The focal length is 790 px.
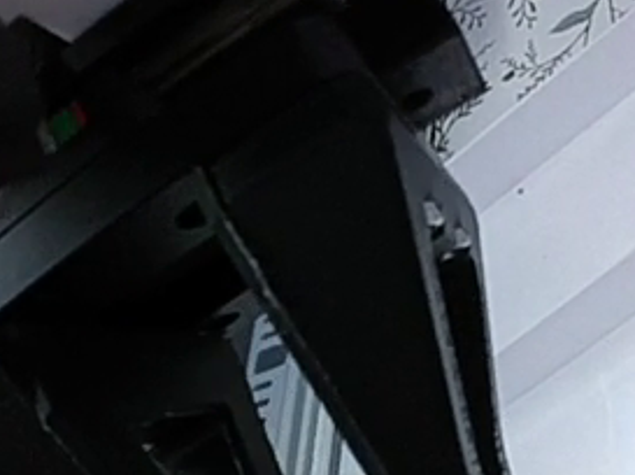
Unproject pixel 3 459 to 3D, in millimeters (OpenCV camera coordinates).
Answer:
(-42, 28, 97)

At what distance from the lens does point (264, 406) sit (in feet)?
1.426

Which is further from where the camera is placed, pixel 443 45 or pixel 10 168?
pixel 443 45

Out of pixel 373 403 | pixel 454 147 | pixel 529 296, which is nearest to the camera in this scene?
pixel 373 403

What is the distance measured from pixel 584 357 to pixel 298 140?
0.241m

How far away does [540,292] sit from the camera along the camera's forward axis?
1.069 feet

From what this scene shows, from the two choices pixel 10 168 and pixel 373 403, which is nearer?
pixel 10 168

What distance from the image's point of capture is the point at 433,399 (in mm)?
86

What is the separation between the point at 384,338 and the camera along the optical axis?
0.086m

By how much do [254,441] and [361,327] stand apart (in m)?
0.058

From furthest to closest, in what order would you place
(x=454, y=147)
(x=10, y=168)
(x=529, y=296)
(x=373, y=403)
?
(x=454, y=147), (x=529, y=296), (x=373, y=403), (x=10, y=168)

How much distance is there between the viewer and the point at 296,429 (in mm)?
404

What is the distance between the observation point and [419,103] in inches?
4.53

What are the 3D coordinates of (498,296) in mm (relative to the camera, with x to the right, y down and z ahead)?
(80, 26, 344)

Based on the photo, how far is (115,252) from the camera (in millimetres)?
98

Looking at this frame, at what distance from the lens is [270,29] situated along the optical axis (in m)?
0.096

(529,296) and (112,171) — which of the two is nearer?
(112,171)

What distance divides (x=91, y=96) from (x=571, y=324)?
9.11 inches

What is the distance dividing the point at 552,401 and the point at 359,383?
0.756 ft

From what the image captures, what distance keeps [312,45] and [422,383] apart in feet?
0.134

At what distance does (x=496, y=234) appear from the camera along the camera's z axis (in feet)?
1.187

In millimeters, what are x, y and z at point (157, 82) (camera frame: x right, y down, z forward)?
(-20, -19, 97)

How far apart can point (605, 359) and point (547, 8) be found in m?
0.221
